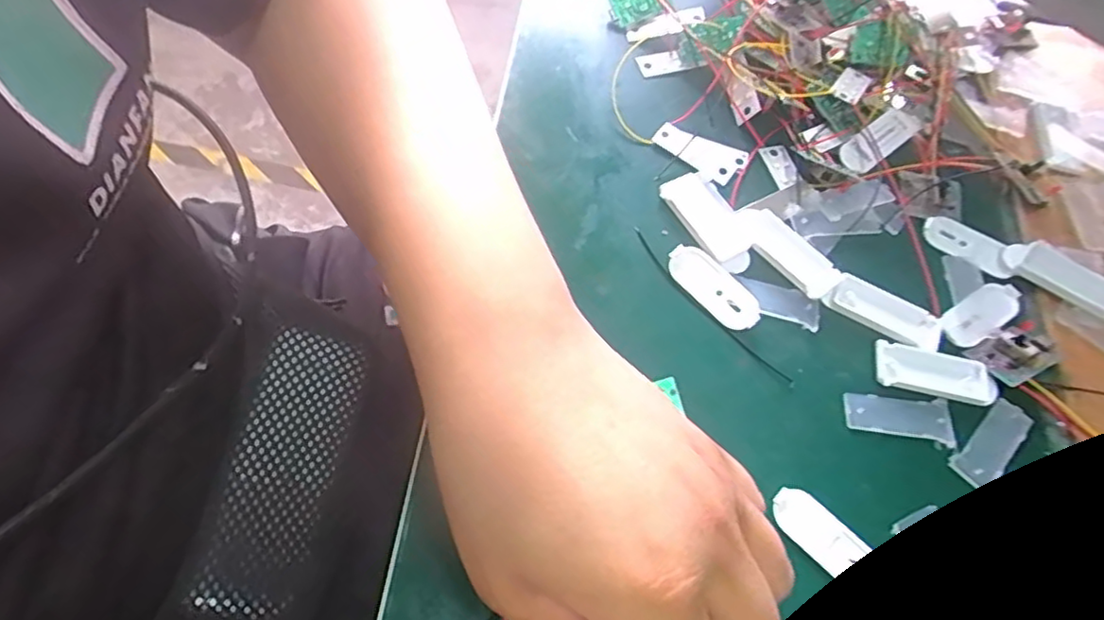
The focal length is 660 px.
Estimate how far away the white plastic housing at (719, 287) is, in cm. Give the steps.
Edges: (672, 250), (755, 325)
True size ≈ 5.3 cm
Size in pixels = √((755 − 672)² + (325 − 250)²) = 112 px
Depth = focal length × true size / size in pixels = 660 × 5.3 / 112 = 31.2 cm
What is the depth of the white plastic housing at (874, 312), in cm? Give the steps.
Edges: (832, 288), (940, 339)
True size ≈ 5.8 cm
Size in pixels = √((940 − 832)² + (339 − 288)²) = 119 px
Depth = focal length × true size / size in pixels = 660 × 5.8 / 119 = 32.2 cm
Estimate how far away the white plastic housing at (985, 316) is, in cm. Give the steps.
Edges: (948, 339), (1017, 289)
True size ≈ 4.2 cm
Size in pixels = √((1017 − 948)² + (339 − 289)²) = 85 px
Depth = focal length × true size / size in pixels = 660 × 4.2 / 85 = 32.6 cm
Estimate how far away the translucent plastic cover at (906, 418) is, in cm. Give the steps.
Edges: (843, 403), (953, 425)
True size ≈ 5.0 cm
Size in pixels = √((953 − 843)² + (425 − 403)²) = 112 px
Depth = focal length × true size / size in pixels = 660 × 5.0 / 112 = 29.5 cm
